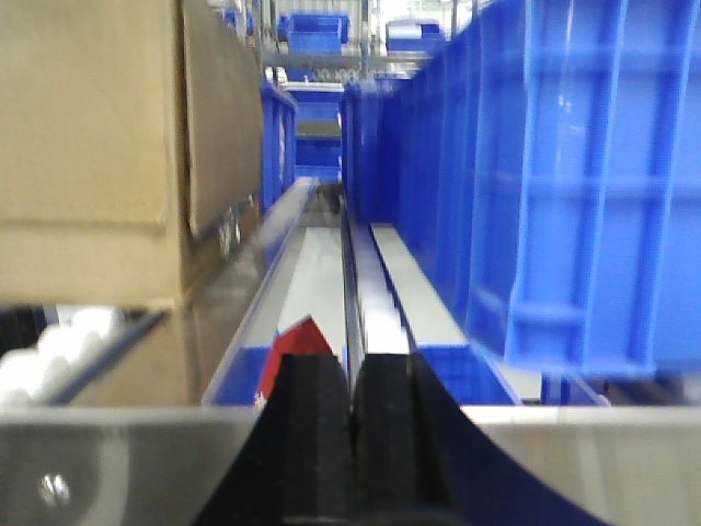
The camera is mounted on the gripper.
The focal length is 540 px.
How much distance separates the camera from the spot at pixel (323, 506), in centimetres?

Approximately 6.8 cm.

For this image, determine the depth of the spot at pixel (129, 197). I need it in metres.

Approximately 0.304 m.

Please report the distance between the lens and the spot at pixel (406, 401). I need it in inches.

Approximately 3.7 in.

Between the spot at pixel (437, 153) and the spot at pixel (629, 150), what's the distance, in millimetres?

Approximately 164 mm.

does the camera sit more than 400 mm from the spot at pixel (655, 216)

No.

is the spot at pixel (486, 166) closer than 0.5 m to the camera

Yes.

